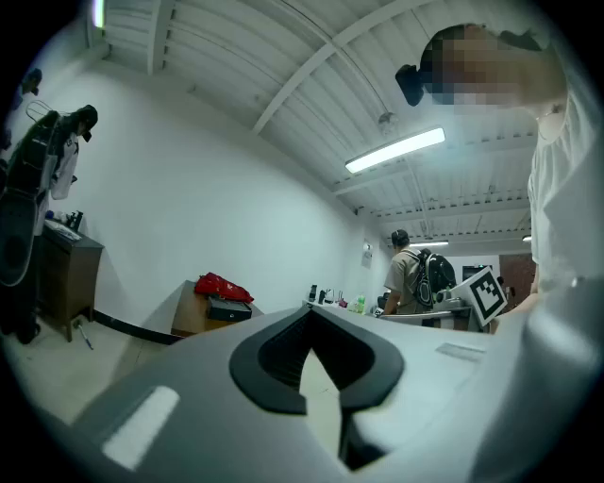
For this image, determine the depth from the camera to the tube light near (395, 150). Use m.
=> approximately 1.22 m
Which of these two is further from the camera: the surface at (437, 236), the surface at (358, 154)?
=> the surface at (437, 236)
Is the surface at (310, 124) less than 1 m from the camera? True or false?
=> false
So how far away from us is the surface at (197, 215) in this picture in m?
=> approximately 1.22 m
